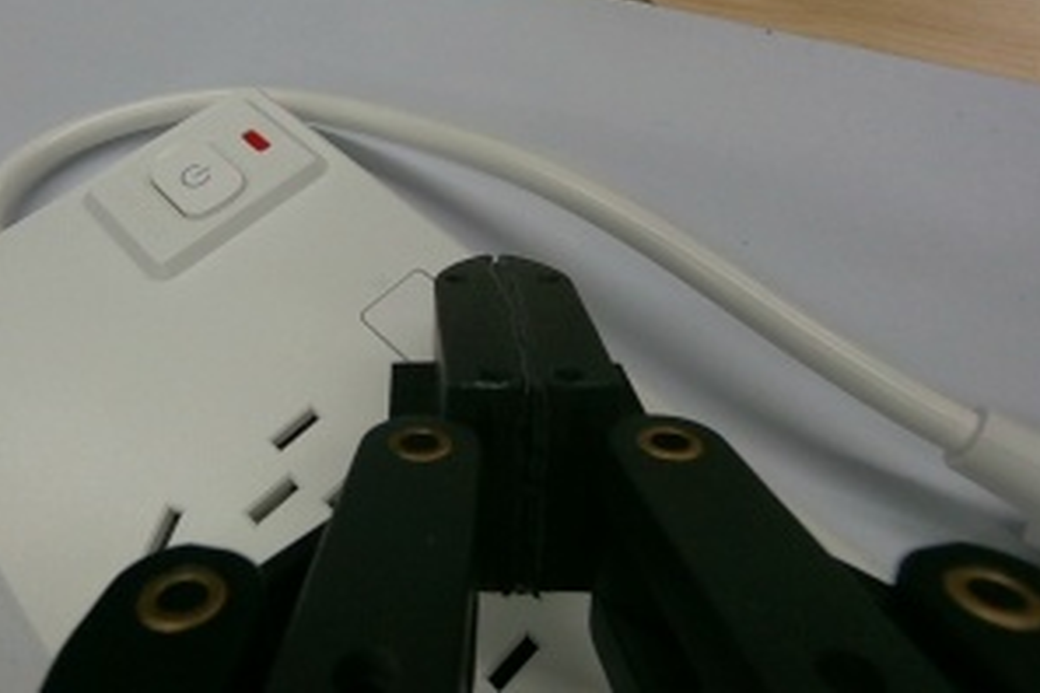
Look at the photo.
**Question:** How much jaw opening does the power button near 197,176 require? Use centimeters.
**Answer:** 1.2 cm.

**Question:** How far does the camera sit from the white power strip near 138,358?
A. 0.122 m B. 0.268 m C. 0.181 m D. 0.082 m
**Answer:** A.

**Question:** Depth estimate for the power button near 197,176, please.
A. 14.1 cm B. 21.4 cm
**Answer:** A.

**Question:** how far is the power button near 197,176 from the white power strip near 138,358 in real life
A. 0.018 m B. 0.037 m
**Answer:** B.

